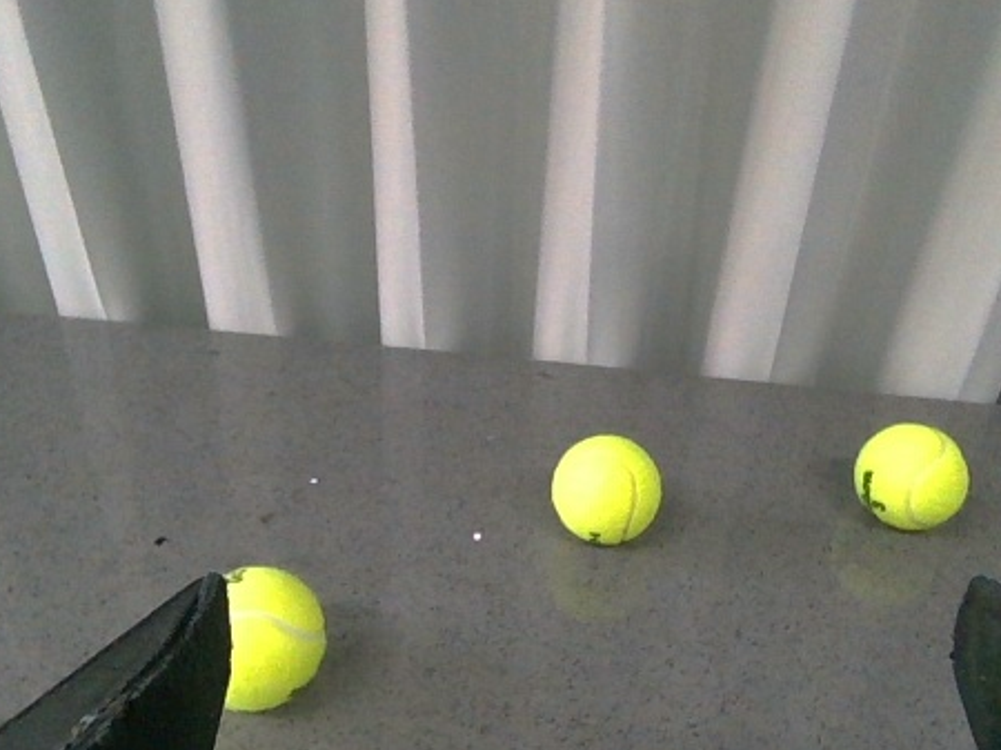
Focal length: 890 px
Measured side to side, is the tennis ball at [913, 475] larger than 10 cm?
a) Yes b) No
b) No
